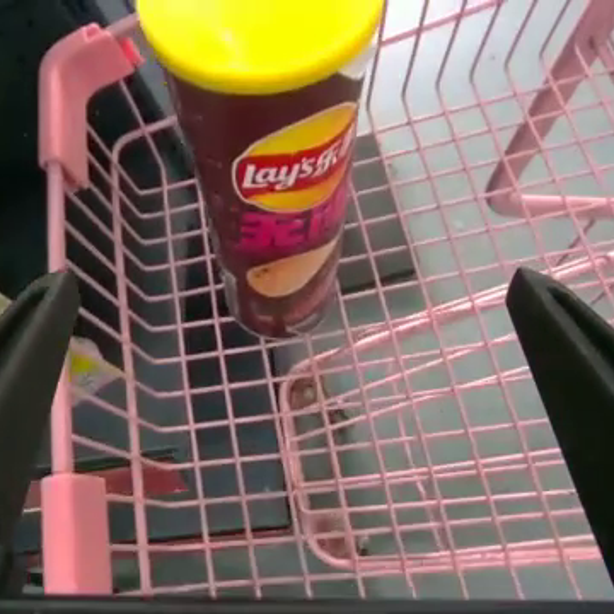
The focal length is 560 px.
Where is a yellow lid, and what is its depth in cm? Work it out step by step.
Pixel: (239, 45)
Edge pixels: (152, 46), (365, 46)
Size in the image = 365 - 152 = 213 px
Actual size ≈ 5.8 cm
Depth = focal length × actual size / size in the image = 560 × 5.8 / 213 = 15.2 cm
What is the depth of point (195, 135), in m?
0.18
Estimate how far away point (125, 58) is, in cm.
31.0
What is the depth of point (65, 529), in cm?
19.8
